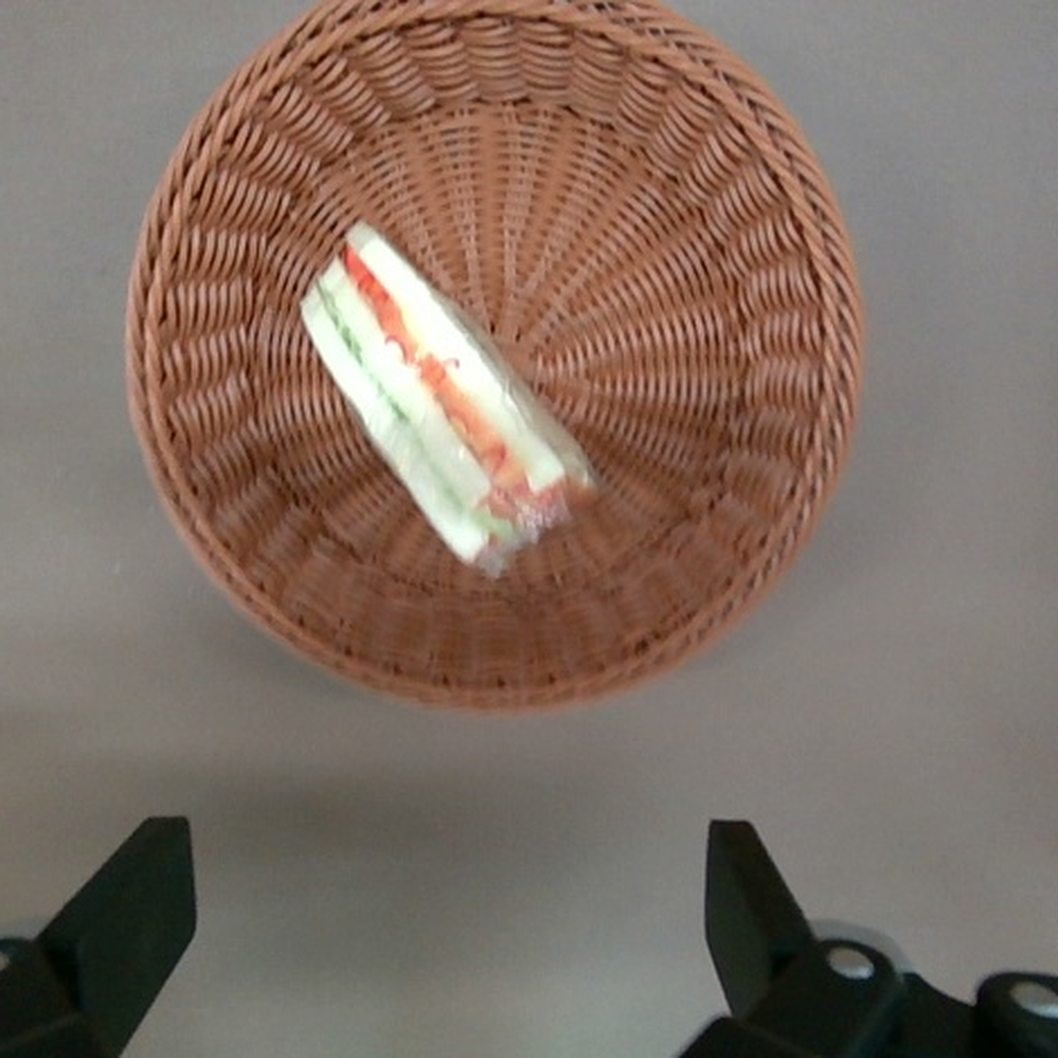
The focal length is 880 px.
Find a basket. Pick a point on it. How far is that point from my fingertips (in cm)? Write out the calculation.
Where the fingertips would meet: at (456, 831), depth ≈ 16.3 cm
Basket: at (588, 174), depth ≈ 36.3 cm
Ahead = object depth - fingertip depth = 36.3 - 16.3 = 20.0 cm
Right of the fingertips ≈ 4.0 cm
Down from the fingertips ≈ -21.0 cm
Distance = √(ahead² + right² + down²) = √(20.0² + 4.0² + (-21.0)²) = 29.3 cm
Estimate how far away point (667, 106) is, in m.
0.331
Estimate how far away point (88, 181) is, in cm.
37.2
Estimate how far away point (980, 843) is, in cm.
48.6
